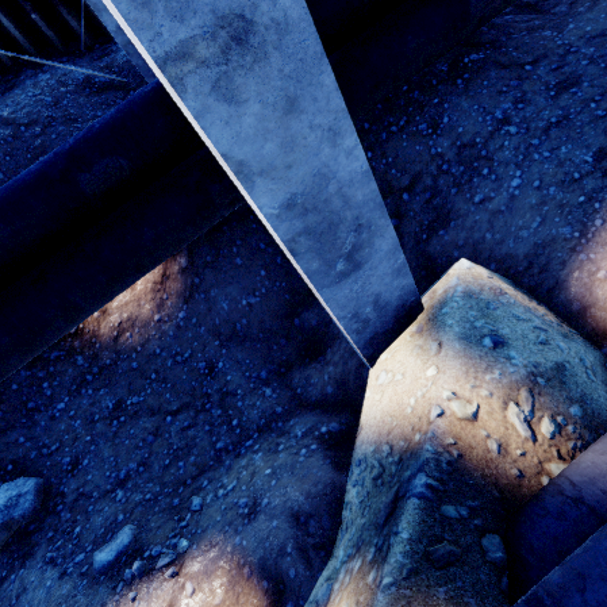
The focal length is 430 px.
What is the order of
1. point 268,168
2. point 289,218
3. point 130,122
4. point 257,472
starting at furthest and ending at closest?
point 257,472 → point 130,122 → point 289,218 → point 268,168

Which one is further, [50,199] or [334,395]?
[334,395]

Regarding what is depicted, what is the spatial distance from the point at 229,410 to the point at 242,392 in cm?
24

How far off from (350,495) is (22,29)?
34.0ft

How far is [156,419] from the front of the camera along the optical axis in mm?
5508

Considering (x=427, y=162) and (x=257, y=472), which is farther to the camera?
(x=427, y=162)

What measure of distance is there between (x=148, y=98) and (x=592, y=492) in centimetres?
428

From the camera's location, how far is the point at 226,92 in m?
1.63

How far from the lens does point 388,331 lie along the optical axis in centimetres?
330

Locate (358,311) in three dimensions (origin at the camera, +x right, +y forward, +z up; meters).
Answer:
(0.38, 2.96, -0.04)

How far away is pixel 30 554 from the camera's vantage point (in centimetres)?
498

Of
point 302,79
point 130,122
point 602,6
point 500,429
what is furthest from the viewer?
point 602,6

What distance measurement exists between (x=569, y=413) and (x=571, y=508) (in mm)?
789

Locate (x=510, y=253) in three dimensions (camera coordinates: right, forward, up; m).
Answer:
(2.05, 4.18, 0.51)

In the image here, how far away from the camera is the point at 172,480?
499 cm

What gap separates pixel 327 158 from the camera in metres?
2.05

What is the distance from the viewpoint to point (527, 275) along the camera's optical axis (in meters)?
4.03

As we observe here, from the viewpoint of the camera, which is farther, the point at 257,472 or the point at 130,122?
the point at 257,472

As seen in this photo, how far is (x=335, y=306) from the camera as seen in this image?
2.80m

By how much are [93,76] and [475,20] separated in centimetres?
720

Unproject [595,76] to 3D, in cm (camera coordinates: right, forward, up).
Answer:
(308, 422, 240)

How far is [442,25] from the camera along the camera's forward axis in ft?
13.4

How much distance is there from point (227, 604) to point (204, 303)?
10.5 feet
